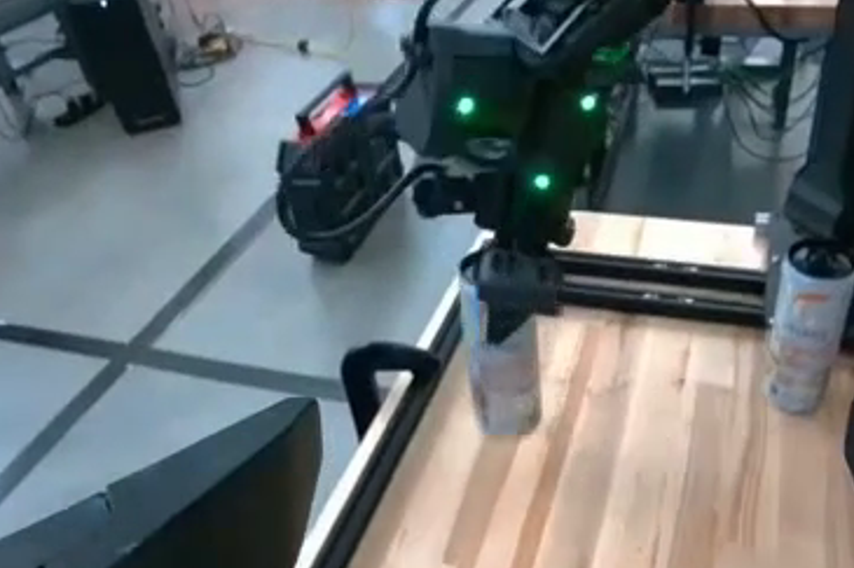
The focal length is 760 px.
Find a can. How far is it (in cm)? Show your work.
Position in the image: (815, 286)
Opposite edges: (773, 318), (841, 335)
Size in pixels = √((841 - 773)² + (335 - 318)²) = 70 px
Real size ≈ 5.7 cm
Depth = focal length · real size / size in pixels = 760 · 5.7 / 70 = 61.9 cm
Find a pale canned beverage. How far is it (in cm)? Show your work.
Position in the image: (499, 330)
Opposite edges: (470, 346), (537, 341)
Size in pixels = √((537 - 470)² + (346 - 341)²) = 67 px
Real size ≈ 5.4 cm
Depth = focal length · real size / size in pixels = 760 · 5.4 / 67 = 61.3 cm
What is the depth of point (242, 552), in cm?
8.2
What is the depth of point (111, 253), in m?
2.542
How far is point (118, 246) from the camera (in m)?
2.580
